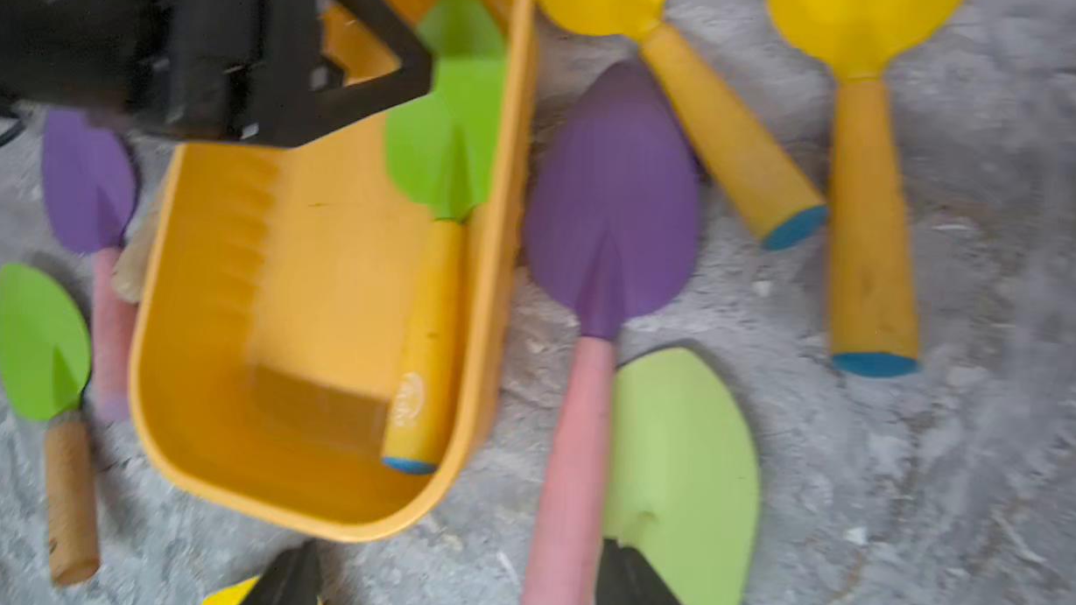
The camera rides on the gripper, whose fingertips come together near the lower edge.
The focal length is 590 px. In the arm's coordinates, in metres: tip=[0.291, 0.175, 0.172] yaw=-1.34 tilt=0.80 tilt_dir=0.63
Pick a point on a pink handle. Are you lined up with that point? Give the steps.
Pink handle: at (576, 475)
Going straight down, the gripper lands at: (605, 484)
Gap right in the image ≈ -0.011 m
Gap up in the image ≈ 0.003 m
Image right, in the arm's axes = (cos(yaw), sin(yaw)) = (cos(-1.34), sin(-1.34)) = (0.229, -0.973)
Image up, in the arm's axes = (-sin(yaw), cos(yaw)) = (0.973, 0.229)
Move = gap right × image right + gap up × image up = -0.011 × (0.229, -0.973) + 0.003 × (0.973, 0.229) = (0.000, 0.011) m
Target = tip + move = (0.291, 0.175) + (0.000, 0.011) = (0.291, 0.186) m
Distance to move = √(0.000² + 0.011²) = 0.011 m
Lined up (within 0.02 m)? 0.011 < 0.02, so yes
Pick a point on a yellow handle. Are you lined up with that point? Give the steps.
Yellow handle: at (774, 194)
Going straight down, the gripper lands at: (605, 484)
Gap right in the image ≈ 0.067 m
Gap up in the image ≈ 0.097 m
Image right, in the arm's axes = (cos(yaw), sin(yaw)) = (cos(-1.34), sin(-1.34)) = (0.229, -0.973)
Image up, in the arm's axes = (-sin(yaw), cos(yaw)) = (0.973, 0.229)
Move = gap right × image right + gap up × image up = 0.067 × (0.229, -0.973) + 0.097 × (0.973, 0.229) = (0.110, -0.043) m
Target = tip + move = (0.291, 0.175) + (0.110, -0.043) = (0.401, 0.132) m
Distance to move = √(0.110² + (-0.043)²) = 0.118 m
Lined up (within 0.02 m)? 0.118 ≥ 0.02, so no
